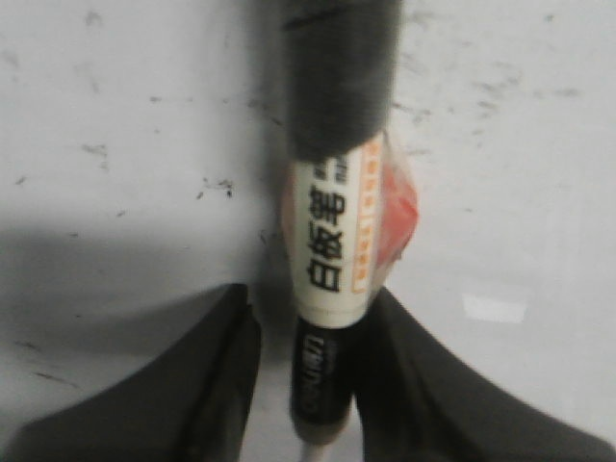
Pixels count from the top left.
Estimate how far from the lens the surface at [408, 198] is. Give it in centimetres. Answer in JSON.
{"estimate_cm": 10.3}
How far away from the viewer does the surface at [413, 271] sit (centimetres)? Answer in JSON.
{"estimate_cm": 12.1}
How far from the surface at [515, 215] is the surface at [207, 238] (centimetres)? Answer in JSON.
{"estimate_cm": 7.4}
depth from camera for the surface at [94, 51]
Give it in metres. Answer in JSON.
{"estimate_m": 0.099}
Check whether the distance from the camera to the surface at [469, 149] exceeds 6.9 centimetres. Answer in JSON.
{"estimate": true}
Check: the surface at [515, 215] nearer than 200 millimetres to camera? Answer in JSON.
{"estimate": true}
